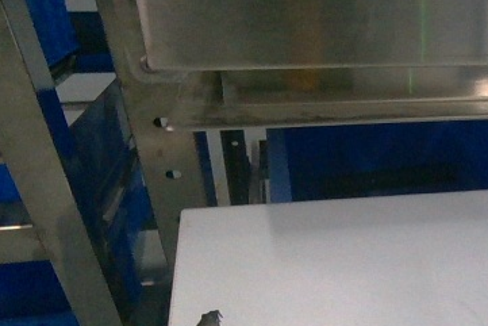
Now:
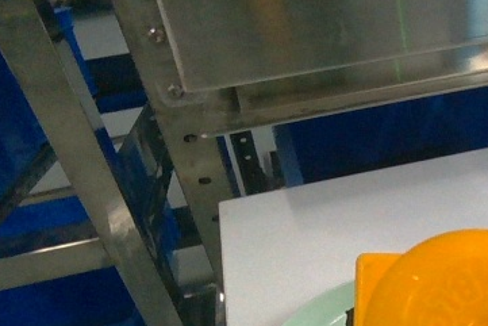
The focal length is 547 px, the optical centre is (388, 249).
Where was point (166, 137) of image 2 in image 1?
[132, 117]
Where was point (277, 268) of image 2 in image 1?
[241, 312]
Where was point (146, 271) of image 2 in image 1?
[89, 270]
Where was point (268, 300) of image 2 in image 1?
out of view
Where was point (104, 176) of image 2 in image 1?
[47, 154]
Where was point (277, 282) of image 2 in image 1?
out of view
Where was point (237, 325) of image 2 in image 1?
out of view
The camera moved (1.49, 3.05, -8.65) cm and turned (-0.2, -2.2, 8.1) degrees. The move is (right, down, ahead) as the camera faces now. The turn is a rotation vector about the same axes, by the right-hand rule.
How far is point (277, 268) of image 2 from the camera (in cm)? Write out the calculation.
In image 1: (241, 312)
Lens distortion: small
With the camera's turn undone = (241, 312) rotated by (0.2, 2.2, -8.1) degrees = (273, 328)
Parallax in y = 328 - 268 = 60 px
Pixels from centre = 328 - 249 = 79 px
Depth = (focal length * move down - pixels from centre * move ahead) / parallax = (547 * 3.05 - 79 * (-8.65)) / 60 = (1668.35 - (-683.35)) / 60 = 2351.7 / 60 = 39.2 cm
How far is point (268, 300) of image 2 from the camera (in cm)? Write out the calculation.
In image 1: out of view, so can't triangulate
Depth by eye ~ 36.7 cm
